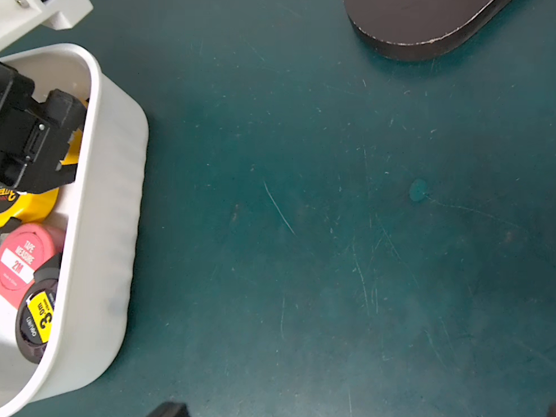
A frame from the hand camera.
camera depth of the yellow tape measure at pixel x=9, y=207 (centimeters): 36.7
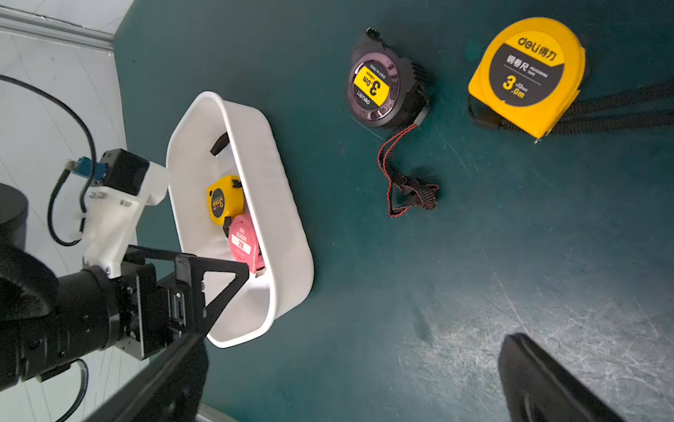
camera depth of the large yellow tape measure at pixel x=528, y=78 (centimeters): 17.9
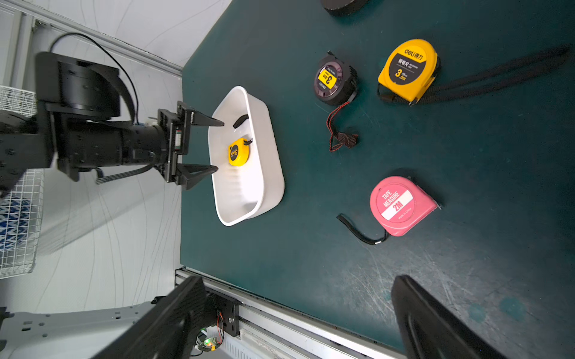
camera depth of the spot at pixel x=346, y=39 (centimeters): 31.7
